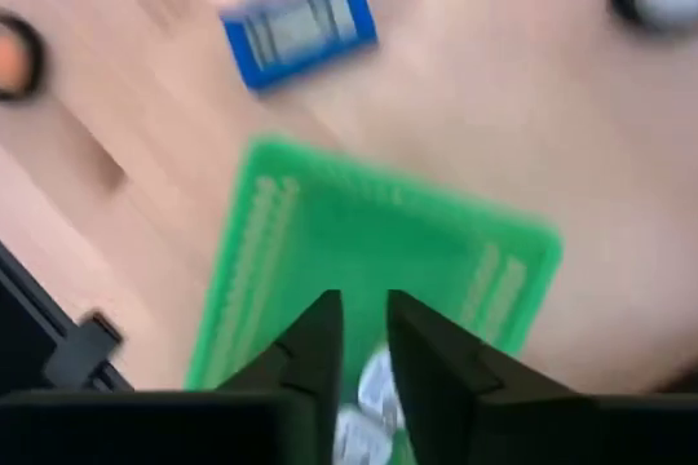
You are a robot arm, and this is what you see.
(1) how to center the jaws on the blue block seen at (290, 34)? left or right, up or down, how much
Use millimeters. A rough figure will do.
Solution: left 25 millimeters, up 74 millimeters
(2) Distance from the jaw tips to the blue block seen at (290, 34) along the approach axis (millimeters)? A rough figure will do.
Solution: ~106 millimeters
(3) what's the forward distance to the green tray seen at (341, 226) from the fingertips along the approach axis
Use millimeters. A rough figure will do.
Solution: ~99 millimeters
